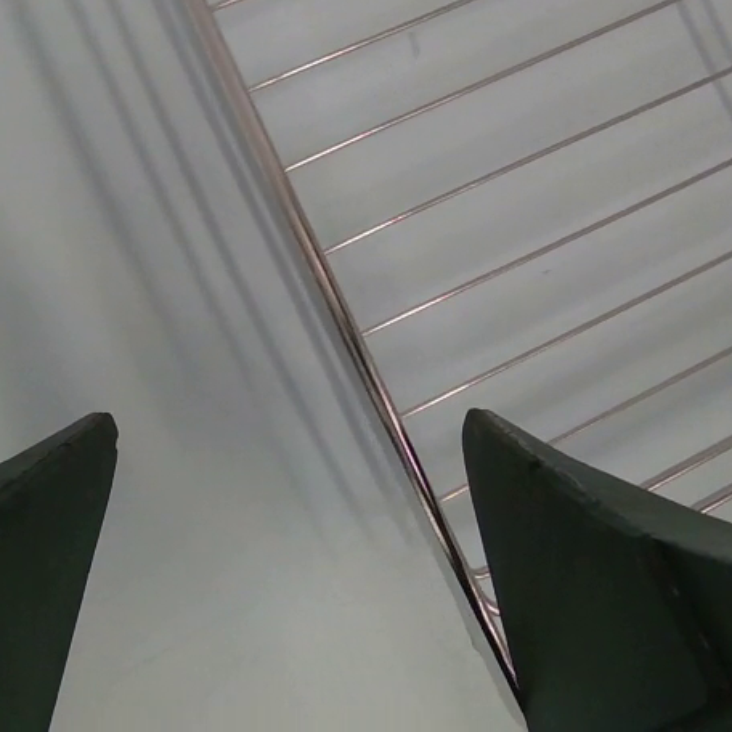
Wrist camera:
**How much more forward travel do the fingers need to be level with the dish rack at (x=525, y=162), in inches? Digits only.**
4.8

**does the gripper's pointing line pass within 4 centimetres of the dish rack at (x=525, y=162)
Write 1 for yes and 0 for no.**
0

